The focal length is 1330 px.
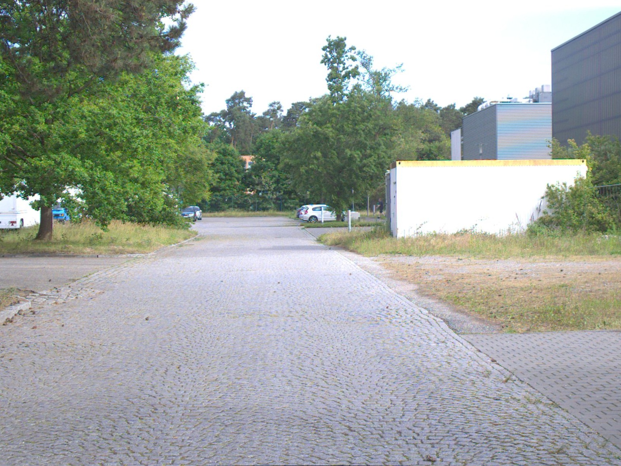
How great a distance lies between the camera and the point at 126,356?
531 inches

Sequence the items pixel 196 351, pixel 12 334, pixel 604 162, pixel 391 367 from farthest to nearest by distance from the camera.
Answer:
pixel 604 162 → pixel 12 334 → pixel 196 351 → pixel 391 367

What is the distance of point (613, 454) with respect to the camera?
27.0ft

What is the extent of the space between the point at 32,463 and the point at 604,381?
5411mm

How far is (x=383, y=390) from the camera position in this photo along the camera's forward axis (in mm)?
10756

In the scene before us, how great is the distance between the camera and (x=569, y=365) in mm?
12519

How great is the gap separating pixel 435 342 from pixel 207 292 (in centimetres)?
913

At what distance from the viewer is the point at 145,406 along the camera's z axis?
32.8 feet

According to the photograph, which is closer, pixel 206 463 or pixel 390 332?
pixel 206 463

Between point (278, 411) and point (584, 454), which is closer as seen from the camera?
point (584, 454)

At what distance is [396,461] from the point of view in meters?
7.91

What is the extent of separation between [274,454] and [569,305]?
12.0 m

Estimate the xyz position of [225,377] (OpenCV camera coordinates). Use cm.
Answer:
(-74, 125, 1158)

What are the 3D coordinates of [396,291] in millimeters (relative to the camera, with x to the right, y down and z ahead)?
(1492, 1003, 23135)

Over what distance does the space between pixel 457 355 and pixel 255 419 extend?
169 inches

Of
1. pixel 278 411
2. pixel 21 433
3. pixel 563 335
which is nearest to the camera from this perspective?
pixel 21 433

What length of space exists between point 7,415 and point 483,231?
33250mm

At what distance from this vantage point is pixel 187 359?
12.9 meters

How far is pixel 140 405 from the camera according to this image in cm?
999

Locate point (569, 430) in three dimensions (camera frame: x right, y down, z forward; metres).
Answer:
(1.75, 1.32, 8.99)

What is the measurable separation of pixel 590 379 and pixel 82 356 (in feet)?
16.9

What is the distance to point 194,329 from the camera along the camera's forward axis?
16.1 metres

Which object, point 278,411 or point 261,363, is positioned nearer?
point 278,411
